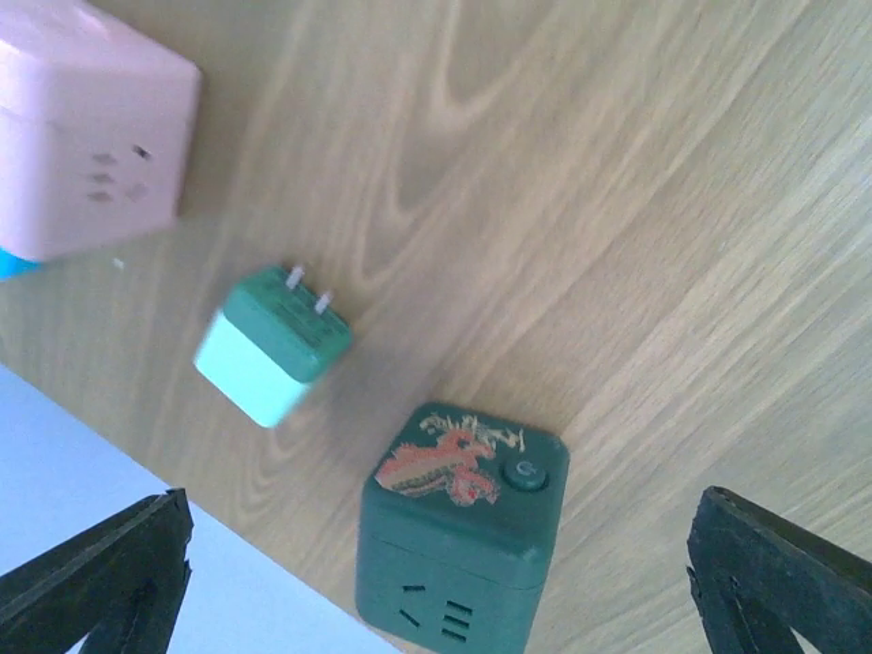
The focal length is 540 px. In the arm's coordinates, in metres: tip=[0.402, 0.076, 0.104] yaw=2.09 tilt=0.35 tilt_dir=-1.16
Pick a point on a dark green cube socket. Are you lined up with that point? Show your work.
Dark green cube socket: at (459, 533)
Where the gripper would land: (532, 329)
Error right in the picture ≈ -0.007 m
Error up in the picture ≈ -0.037 m
Picture right, in the arm's axes = (cos(yaw), sin(yaw)) = (cos(2.09), sin(2.09)) = (-0.496, 0.868)
Picture up, in the arm's axes = (-sin(yaw), cos(yaw)) = (-0.868, -0.496)
Move = error right × picture right + error up × picture up = -0.007 × (-0.496, 0.868) + (-0.037) × (-0.868, -0.496) = (0.036, 0.012) m
New position = tip + move = (0.402, 0.076) + (0.036, 0.012) = (0.438, 0.088) m
Distance to move = √(0.036² + 0.012²) = 0.038 m
Lined up (within 0.02 m)? 0.038 ≥ 0.02, so no
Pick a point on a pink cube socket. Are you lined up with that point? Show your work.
Pink cube socket: at (82, 123)
Where the gripper would land: (532, 329)
Error right in the picture ≈ -0.118 m
Error up in the picture ≈ 0.066 m
Picture right, in the arm's axes = (cos(yaw), sin(yaw)) = (cos(2.09), sin(2.09)) = (-0.496, 0.868)
Picture up, in the arm's axes = (-sin(yaw), cos(yaw)) = (-0.868, -0.496)
Move = error right × picture right + error up × picture up = -0.118 × (-0.496, 0.868) + 0.066 × (-0.868, -0.496) = (0.001, -0.135) m
New position = tip + move = (0.402, 0.076) + (0.001, -0.135) = (0.403, -0.059) m
Distance to move = √(0.001² + (-0.135)²) = 0.135 m
Lined up (within 0.02 m)? 0.135 ≥ 0.02, so no
